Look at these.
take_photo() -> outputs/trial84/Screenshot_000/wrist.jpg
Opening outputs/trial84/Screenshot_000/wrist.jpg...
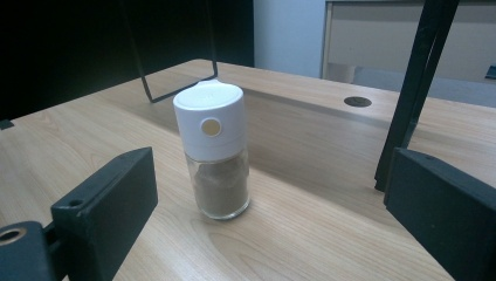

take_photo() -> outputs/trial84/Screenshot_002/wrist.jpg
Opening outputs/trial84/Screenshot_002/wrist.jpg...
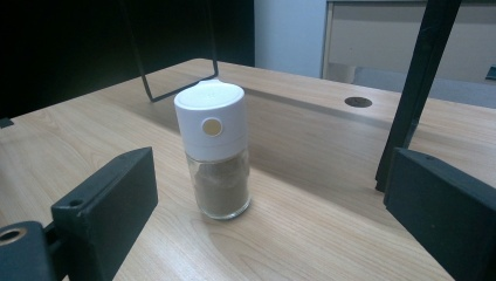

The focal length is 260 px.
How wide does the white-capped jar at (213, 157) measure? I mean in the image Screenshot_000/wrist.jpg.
around 0.066 metres

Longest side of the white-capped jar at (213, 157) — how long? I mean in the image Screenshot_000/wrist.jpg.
around 0.170 metres

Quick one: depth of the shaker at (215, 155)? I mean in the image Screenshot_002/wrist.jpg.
around 0.265 metres

